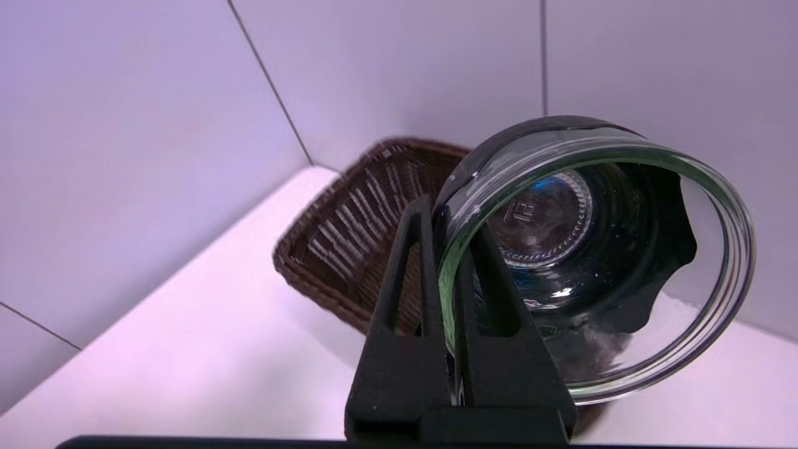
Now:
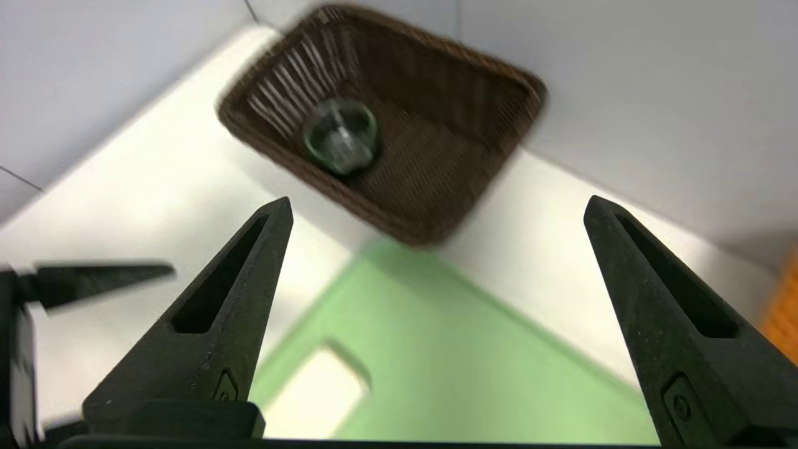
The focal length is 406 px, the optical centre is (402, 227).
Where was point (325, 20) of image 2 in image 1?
[388, 154]
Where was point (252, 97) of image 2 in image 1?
[311, 240]
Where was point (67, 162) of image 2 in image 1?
[111, 317]
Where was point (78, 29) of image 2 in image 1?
[142, 184]
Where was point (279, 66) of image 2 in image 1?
[341, 206]
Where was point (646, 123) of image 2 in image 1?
out of view
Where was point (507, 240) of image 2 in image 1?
[648, 406]
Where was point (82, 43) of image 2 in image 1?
[145, 196]
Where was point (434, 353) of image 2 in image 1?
out of view
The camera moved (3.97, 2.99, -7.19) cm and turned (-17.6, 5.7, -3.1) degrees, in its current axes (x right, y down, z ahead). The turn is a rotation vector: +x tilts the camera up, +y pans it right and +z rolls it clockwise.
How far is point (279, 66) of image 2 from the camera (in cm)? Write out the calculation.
Match in image 1: (341, 206)
Lens distortion: small
Corrected for the turn = (341, 206) rotated by (17.6, -5.7, 3.1) degrees = (298, 68)
Parallax in x = 298 - 279 = 19 px
Pixels from centre = 298 - 402 = -104 px
Depth = (focal length * move right - pixels from centre * move ahead) / parallax = (406 * 3.97 - (-104) * (-7.19)) / 19 = (1611.82 - 747.76) / 19 = 864.06 / 19 = 45.5 cm
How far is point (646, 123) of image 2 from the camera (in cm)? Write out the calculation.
Match in image 1: out of view, so can't triangulate
Depth by eye: about 33.3 cm
